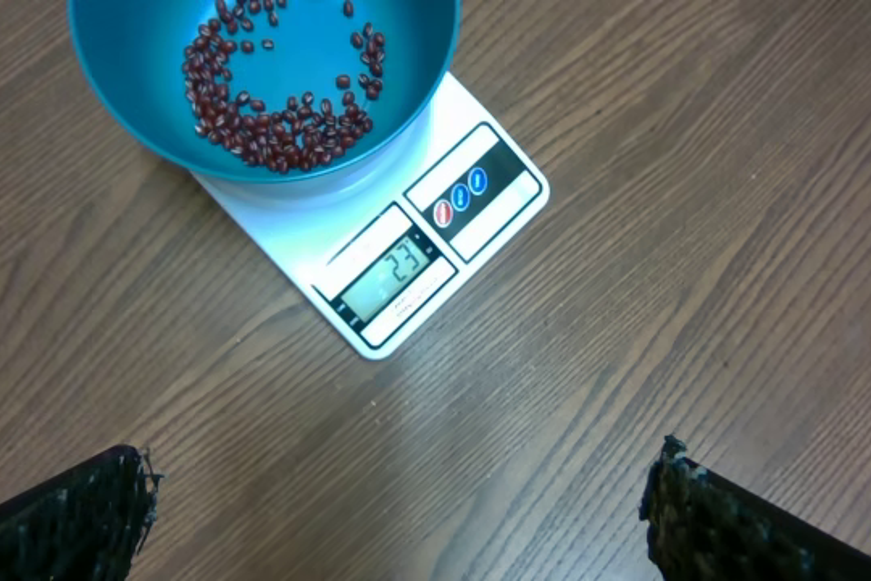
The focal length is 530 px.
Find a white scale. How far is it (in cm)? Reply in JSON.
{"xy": [378, 233], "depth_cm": 29.9}
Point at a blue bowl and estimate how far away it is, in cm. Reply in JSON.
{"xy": [134, 34], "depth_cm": 25.3}
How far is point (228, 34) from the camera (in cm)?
28.6
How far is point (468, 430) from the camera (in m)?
0.311
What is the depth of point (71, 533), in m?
0.075
